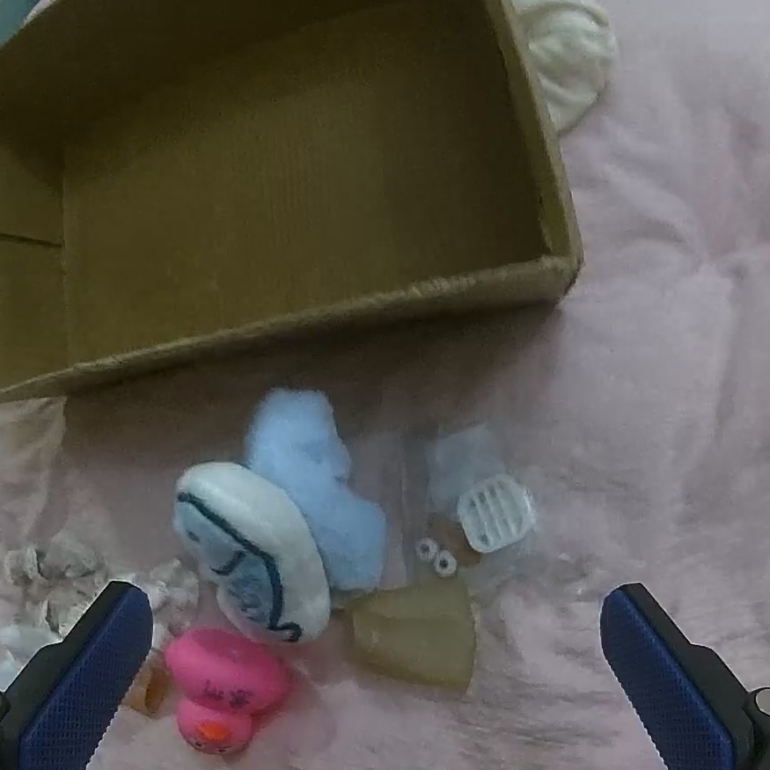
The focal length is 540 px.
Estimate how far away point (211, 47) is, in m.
0.23
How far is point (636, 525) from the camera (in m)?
0.16
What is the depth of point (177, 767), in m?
0.18
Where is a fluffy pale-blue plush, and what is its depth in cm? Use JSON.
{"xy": [297, 450], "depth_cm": 15.5}
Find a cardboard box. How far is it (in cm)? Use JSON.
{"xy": [283, 121], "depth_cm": 23.5}
